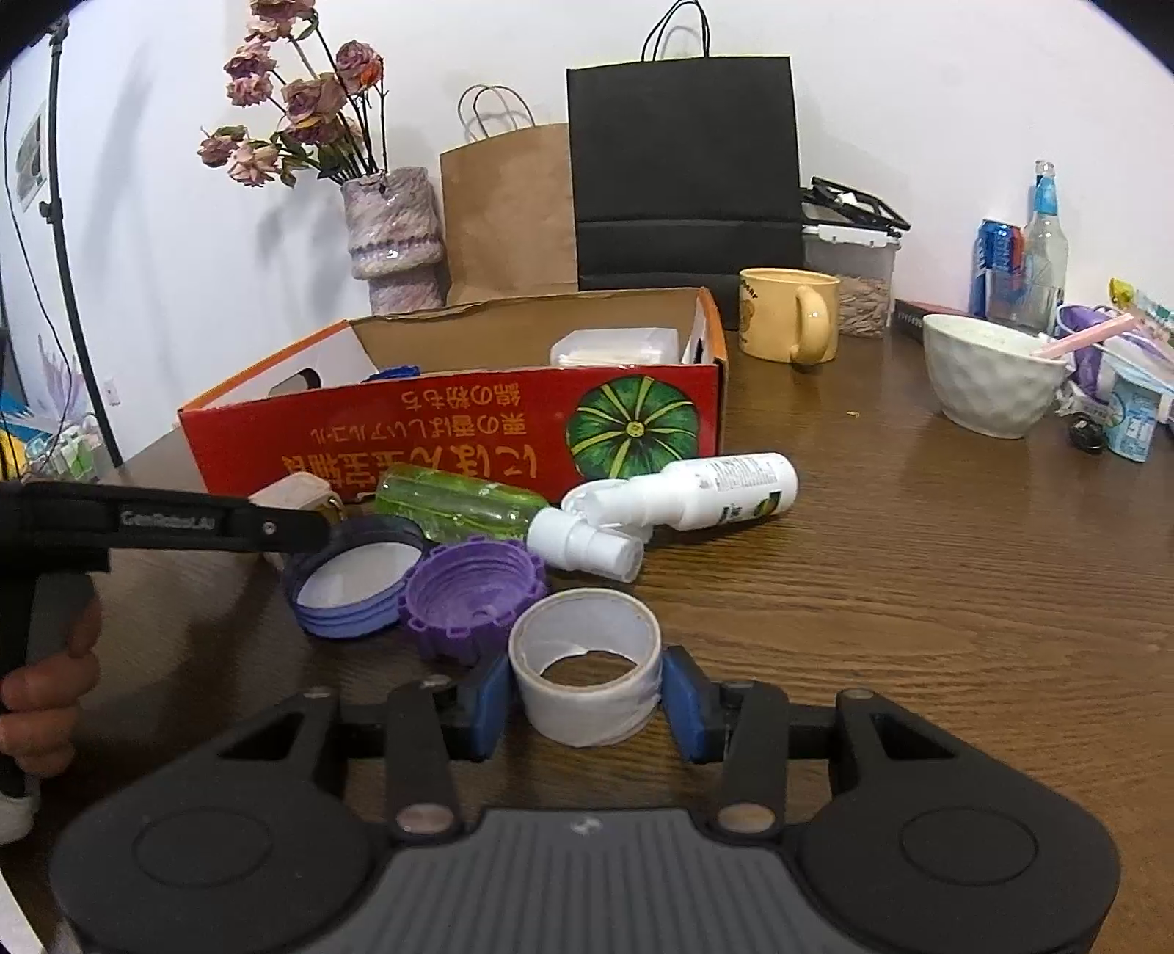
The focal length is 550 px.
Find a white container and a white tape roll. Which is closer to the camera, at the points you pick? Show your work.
White container: pixel (593, 346), depth ≈ 37.8 cm
White tape roll: pixel (577, 621), depth ≈ 15.9 cm
Comparison: 15.9 < 37.8
Closer: white tape roll
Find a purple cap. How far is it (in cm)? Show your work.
Position in the image: (462, 597)
Opposite edges: (406, 626), (543, 566)
Span in the image = √((543 − 406)² + (626 − 566)²) = 150 px
Physical span ≈ 5.0 cm
Distance = focal length × physical span / span in the image = 550 × 5.0 / 150 = 18.3 cm
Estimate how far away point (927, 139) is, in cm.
43.9
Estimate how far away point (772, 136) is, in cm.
42.8
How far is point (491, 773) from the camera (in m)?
0.14
